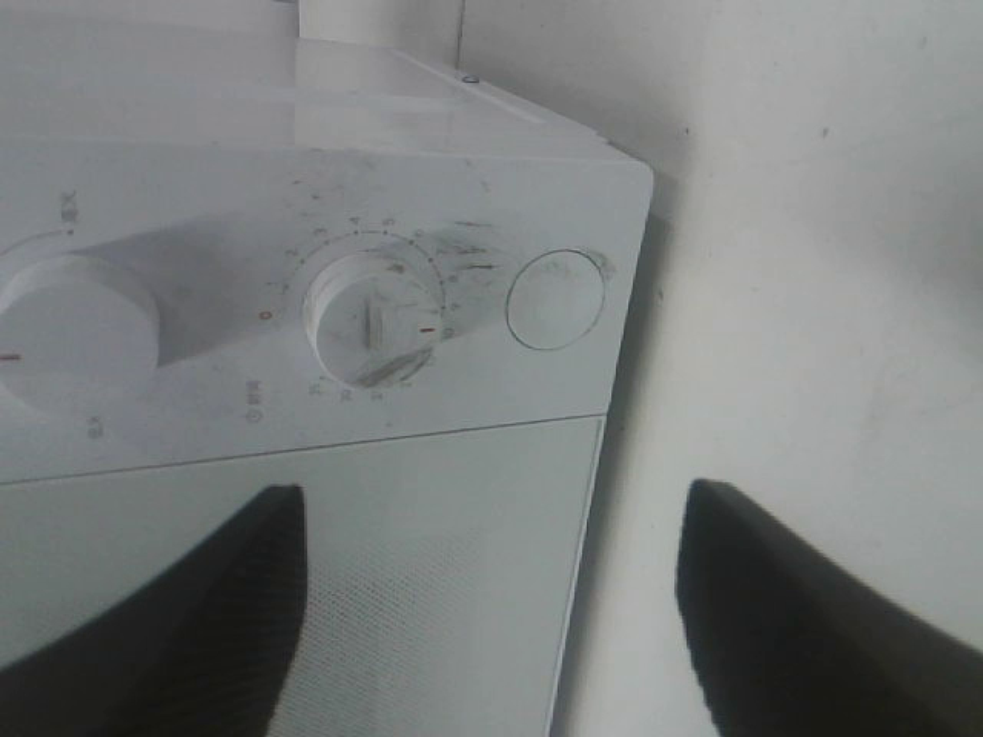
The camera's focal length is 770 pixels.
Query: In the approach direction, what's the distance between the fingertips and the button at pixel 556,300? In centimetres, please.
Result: Approximately 13.4 centimetres
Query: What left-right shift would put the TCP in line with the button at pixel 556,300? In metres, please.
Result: Right 0.024 metres
